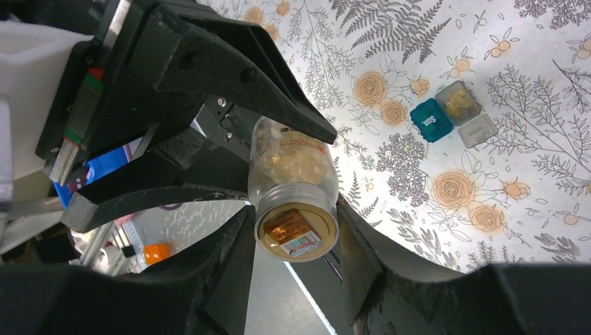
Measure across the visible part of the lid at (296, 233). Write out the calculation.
Actual span ≈ 4.0 cm
Opposite edges: (296, 183), (296, 262)
Span in pixels = 262 - 183 = 79 px
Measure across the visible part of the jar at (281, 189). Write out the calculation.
Actual span ≈ 4.7 cm
Opposite edges: (248, 189), (338, 189)
Span in pixels = 338 - 248 = 90 px
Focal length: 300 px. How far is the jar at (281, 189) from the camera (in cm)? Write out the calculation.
Distance from the camera = focal length × actual span / span in pixels = 300 × 4.7 / 90 = 15.7 cm
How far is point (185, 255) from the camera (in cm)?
8.4
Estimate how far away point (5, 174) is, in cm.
6.5
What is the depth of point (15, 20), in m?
0.114
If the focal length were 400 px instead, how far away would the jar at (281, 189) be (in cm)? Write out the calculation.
Distance from the camera = focal length × actual span / span in pixels = 400 × 4.7 / 90 = 20.9 cm
